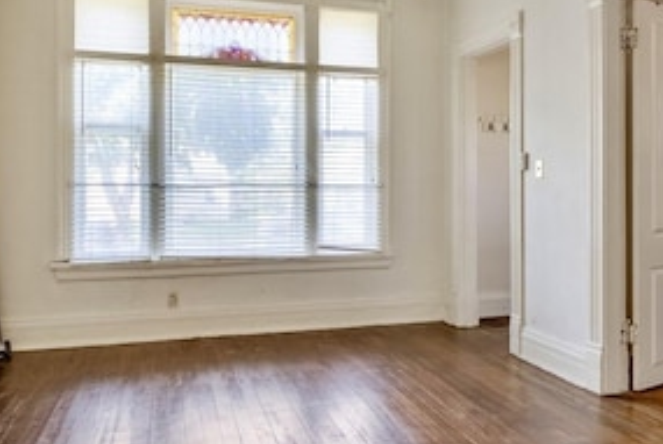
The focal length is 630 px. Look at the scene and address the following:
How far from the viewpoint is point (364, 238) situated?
17.4 feet

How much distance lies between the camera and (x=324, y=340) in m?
4.85

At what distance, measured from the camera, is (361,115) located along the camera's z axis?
5233mm

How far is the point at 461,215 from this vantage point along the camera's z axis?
5.25 metres

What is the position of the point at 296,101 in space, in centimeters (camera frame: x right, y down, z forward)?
(-28, -100, 506)

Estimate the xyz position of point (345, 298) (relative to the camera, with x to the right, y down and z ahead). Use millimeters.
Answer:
(124, 619, 5260)

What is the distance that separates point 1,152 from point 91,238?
2.89 ft

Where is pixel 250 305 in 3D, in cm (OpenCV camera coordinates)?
(-64, 64, 504)

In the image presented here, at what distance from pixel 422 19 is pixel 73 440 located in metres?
4.10

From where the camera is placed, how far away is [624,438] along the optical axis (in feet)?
9.71

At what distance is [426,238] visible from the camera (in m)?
5.43

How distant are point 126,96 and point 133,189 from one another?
708 millimetres

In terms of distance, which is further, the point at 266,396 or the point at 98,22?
the point at 98,22

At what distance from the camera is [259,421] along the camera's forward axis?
321 cm

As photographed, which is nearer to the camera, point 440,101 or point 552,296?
point 552,296

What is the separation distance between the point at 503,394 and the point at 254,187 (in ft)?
8.06

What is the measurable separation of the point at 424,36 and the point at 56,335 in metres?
3.76

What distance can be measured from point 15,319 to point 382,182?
9.71 ft

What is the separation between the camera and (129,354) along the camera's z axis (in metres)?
4.50

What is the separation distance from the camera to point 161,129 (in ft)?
15.7

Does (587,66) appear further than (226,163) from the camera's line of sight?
No
